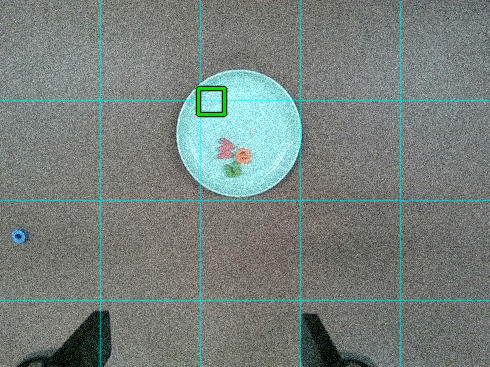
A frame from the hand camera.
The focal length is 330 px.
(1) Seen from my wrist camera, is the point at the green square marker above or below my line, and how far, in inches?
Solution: up 7.1
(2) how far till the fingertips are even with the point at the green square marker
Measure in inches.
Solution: 14.9
